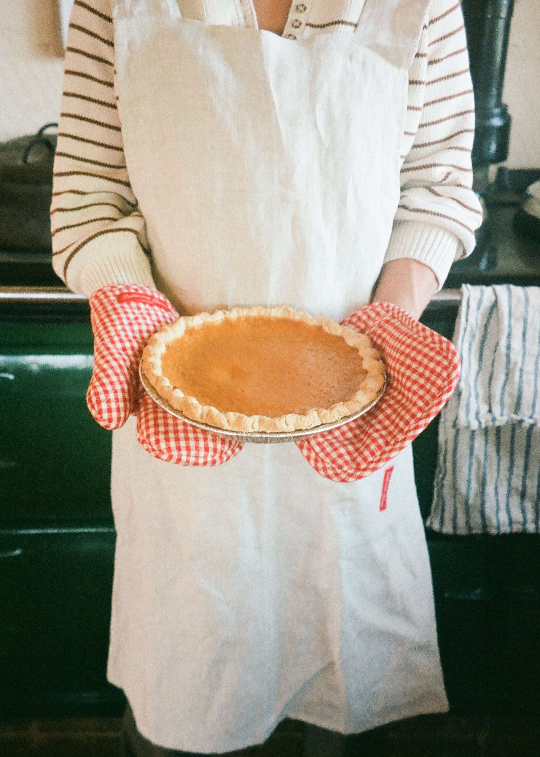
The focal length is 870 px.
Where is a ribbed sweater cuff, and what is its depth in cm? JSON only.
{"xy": [425, 247], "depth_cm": 100.3}
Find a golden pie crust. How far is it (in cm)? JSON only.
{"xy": [262, 370], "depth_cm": 92.0}
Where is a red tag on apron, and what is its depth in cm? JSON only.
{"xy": [385, 488], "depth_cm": 104.8}
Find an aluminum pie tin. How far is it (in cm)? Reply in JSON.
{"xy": [254, 435], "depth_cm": 81.1}
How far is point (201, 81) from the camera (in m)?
0.906
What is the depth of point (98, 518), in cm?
134.7
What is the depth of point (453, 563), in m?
1.365
